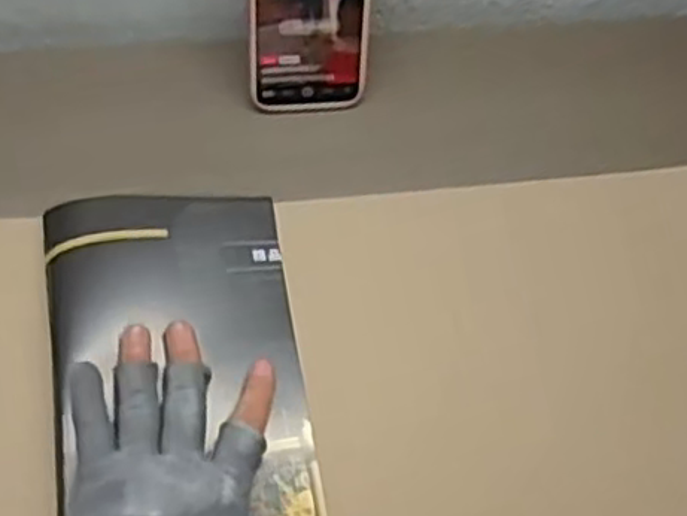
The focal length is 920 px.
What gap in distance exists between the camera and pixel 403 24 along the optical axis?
28.11 inches

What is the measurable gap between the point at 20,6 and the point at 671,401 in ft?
1.679

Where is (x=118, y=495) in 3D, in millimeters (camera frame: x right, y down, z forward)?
(-108, 113, 426)

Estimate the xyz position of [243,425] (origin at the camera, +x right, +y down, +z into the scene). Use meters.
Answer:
(-0.052, 0.087, 0.470)

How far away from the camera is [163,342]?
1.657ft

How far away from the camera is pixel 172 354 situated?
49.5cm

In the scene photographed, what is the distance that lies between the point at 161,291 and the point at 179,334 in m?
0.033

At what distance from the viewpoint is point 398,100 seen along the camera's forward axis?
29.78 inches

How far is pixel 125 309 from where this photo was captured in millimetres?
511

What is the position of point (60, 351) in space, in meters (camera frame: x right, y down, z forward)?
(-0.155, 0.051, 0.493)

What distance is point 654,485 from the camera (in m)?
0.602

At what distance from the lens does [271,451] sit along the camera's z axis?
49.1cm

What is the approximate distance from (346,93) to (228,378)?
0.247m

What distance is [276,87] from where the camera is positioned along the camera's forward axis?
651 millimetres

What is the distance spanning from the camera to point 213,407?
49.3 centimetres

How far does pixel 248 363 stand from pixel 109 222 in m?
0.118
